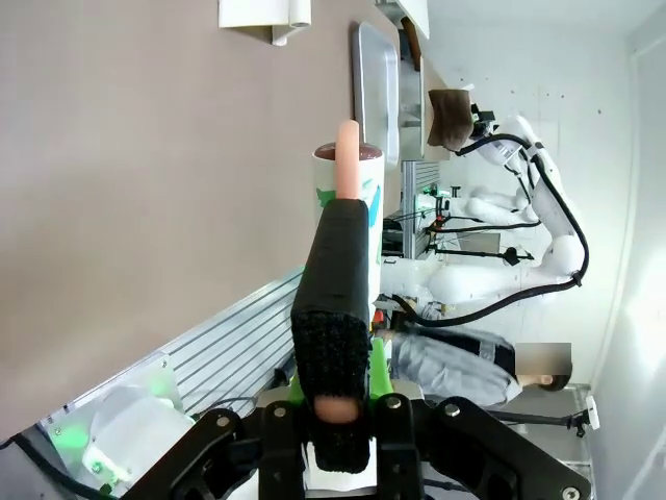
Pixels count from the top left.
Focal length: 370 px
[request] please estimate depth for the spot at pixel (346, 277)
(Unit: metres)
[reply] 0.10
[request] Please compare the spot at pixel (577, 110) and the spot at pixel (120, 474) and say which is nearer to the camera.
[reply] spot at pixel (120, 474)
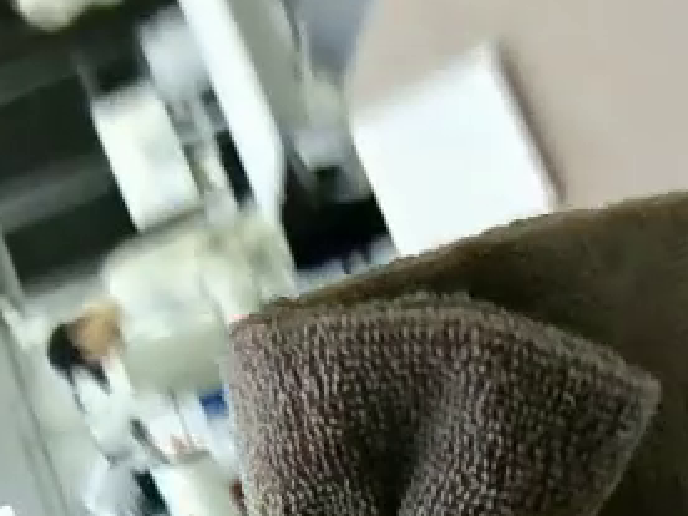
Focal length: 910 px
[request] please estimate depth for the spot at pixel (103, 46)
(Unit: metres)
[reply] 5.86
[request] Please compare the spot at pixel (277, 155) and the spot at pixel (13, 21) and say which is nearer to the camera.
[reply] spot at pixel (277, 155)
